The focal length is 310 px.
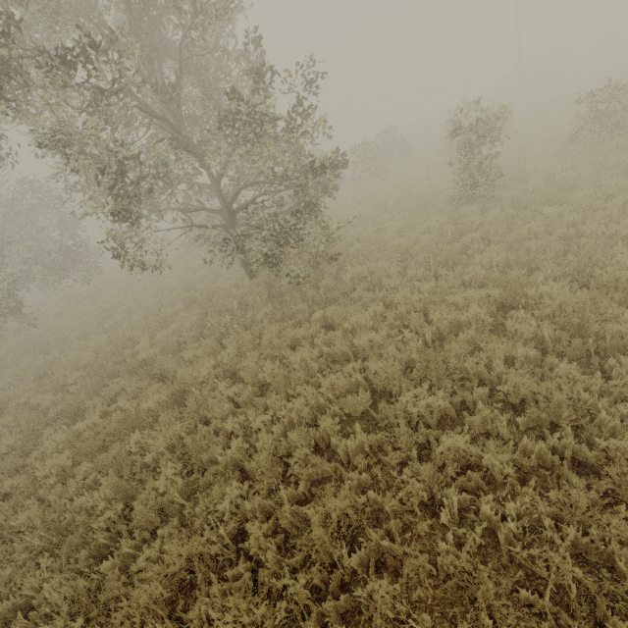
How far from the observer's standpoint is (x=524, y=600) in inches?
109

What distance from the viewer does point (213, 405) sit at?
6242mm

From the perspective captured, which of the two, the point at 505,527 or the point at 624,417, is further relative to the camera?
the point at 624,417

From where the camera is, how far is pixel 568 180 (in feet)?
31.0

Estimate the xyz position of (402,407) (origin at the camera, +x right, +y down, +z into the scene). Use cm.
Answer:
(131, 139, 465)

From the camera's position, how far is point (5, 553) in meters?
5.26

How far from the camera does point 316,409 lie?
543 centimetres

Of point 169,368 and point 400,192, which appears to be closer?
point 169,368

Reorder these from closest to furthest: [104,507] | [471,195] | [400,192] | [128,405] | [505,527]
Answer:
[505,527], [104,507], [128,405], [471,195], [400,192]

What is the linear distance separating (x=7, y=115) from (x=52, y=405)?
279 inches

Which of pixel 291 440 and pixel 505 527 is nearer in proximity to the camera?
pixel 505 527

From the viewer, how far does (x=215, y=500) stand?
13.5ft

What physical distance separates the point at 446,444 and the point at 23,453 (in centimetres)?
969

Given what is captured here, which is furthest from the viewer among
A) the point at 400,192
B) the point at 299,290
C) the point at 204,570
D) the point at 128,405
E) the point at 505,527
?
the point at 400,192

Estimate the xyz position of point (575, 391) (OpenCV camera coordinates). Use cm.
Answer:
(339, 100, 407)

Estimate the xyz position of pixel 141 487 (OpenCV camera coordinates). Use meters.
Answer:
(-2.94, 2.96, 5.36)

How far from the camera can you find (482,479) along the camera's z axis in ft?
12.4

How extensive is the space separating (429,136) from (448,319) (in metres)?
32.7

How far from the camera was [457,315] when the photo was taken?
5.93m

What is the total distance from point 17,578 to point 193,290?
10.8 m

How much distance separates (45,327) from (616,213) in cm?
2324

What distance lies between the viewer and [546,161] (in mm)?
12398
